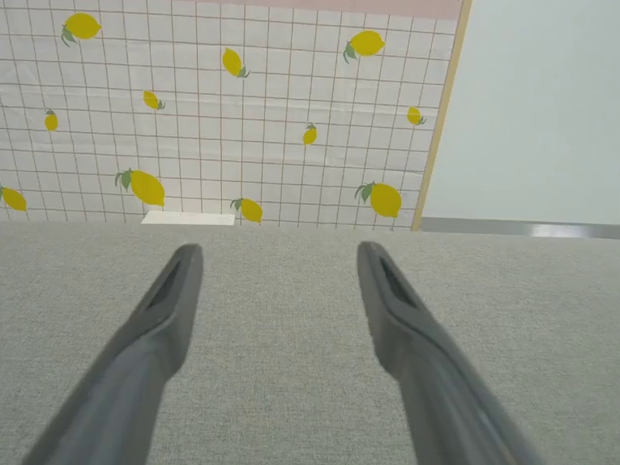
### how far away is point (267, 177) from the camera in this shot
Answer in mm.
It's 986 millimetres away.

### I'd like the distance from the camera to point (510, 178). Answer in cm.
Roughly 125.2 centimetres from the viewpoint.

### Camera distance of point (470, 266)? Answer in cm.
It's about 44.1 centimetres away.

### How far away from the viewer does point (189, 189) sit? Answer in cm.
About 98.1 centimetres.

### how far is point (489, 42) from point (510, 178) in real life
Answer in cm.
Close to 40.0 centimetres.

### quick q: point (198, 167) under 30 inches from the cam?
no

